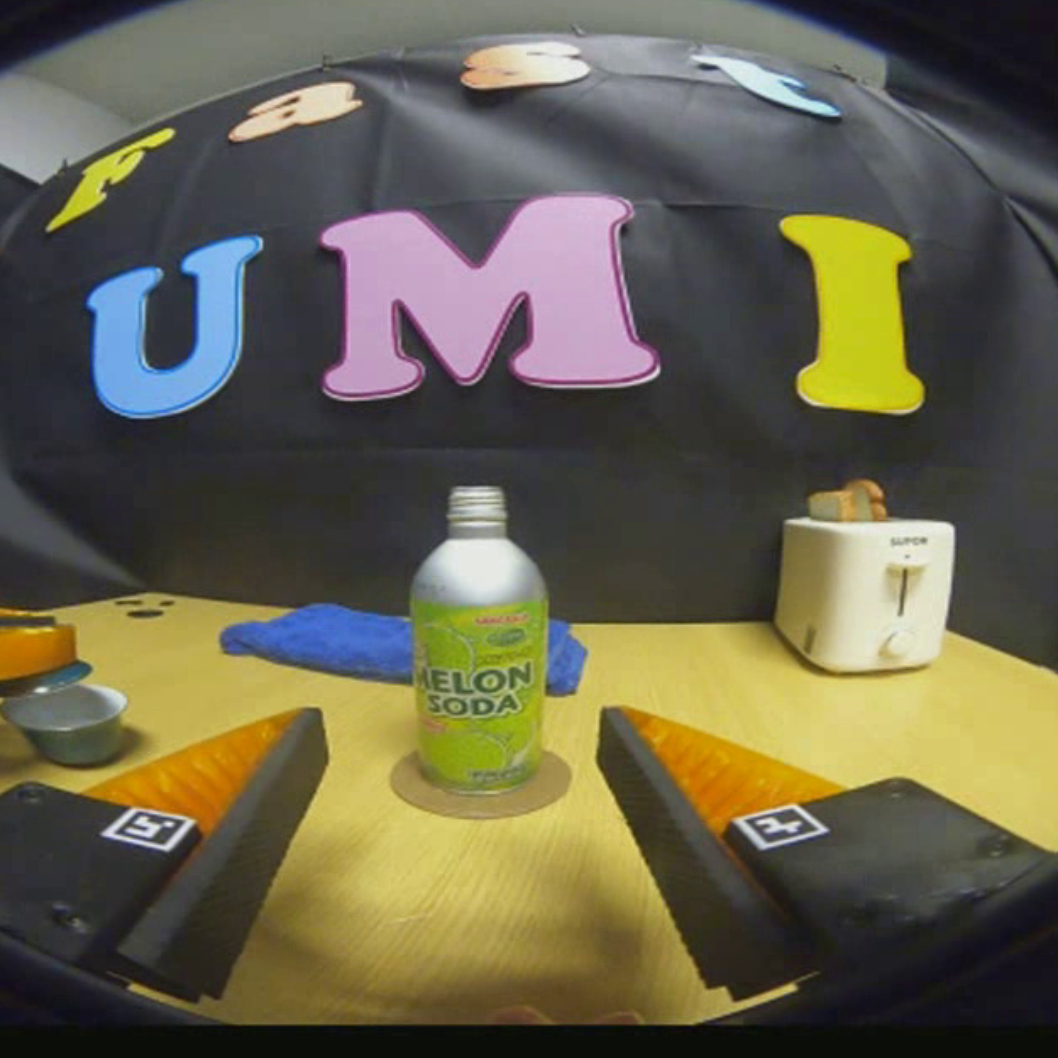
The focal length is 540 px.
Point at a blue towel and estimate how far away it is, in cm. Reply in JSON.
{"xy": [342, 640], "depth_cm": 51.8}
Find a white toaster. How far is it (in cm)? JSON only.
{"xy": [869, 569], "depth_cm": 38.5}
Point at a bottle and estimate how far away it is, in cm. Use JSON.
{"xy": [478, 603], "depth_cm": 24.9}
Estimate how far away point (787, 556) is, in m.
0.554
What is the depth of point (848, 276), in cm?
45.6
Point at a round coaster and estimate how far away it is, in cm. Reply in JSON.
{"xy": [537, 793], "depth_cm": 26.8}
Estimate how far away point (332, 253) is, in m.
0.579
